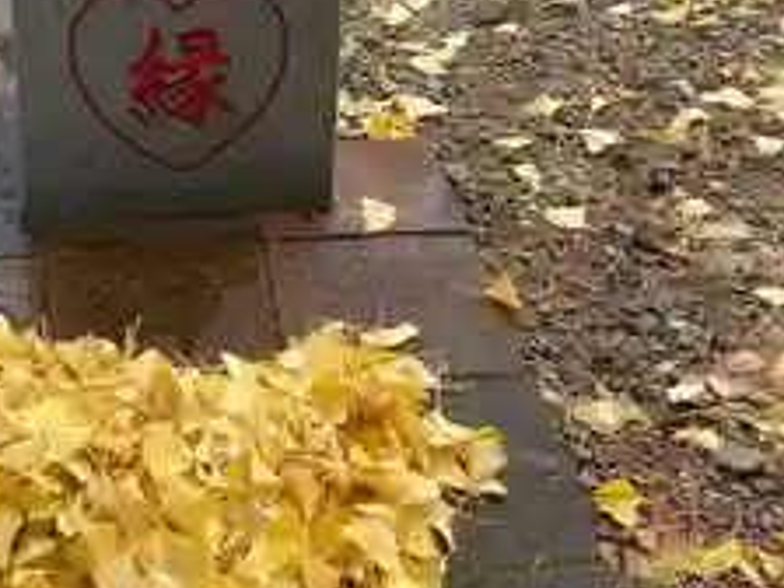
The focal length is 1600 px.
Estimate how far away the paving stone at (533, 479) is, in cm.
278.1
